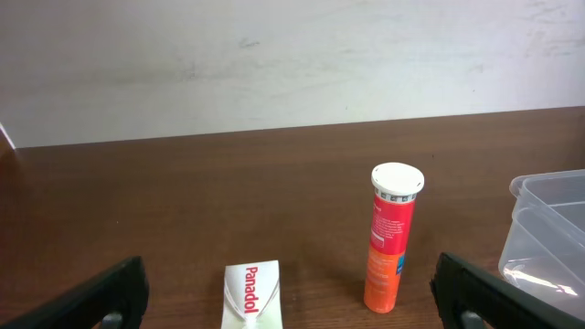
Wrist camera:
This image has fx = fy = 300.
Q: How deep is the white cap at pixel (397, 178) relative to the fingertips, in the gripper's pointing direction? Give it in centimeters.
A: 10.5 cm.
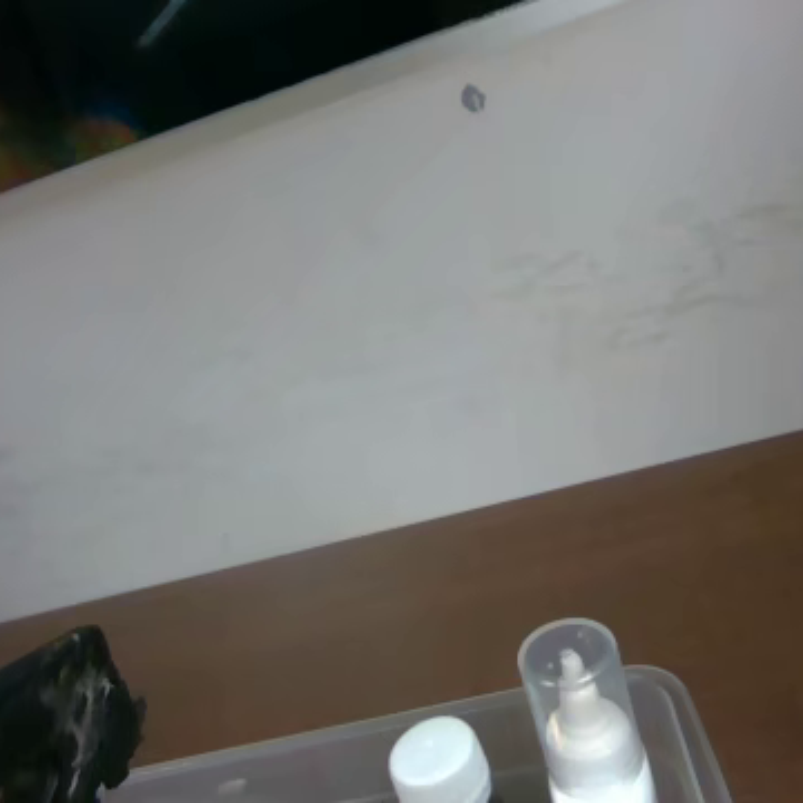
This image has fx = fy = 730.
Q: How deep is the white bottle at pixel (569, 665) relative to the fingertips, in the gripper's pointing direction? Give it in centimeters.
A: 8.7 cm.
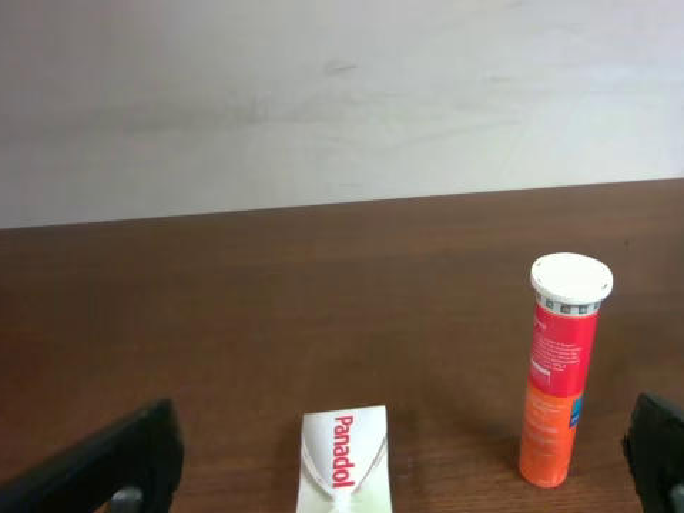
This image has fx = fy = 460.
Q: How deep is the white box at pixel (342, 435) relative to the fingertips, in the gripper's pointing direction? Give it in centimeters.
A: 12.0 cm.
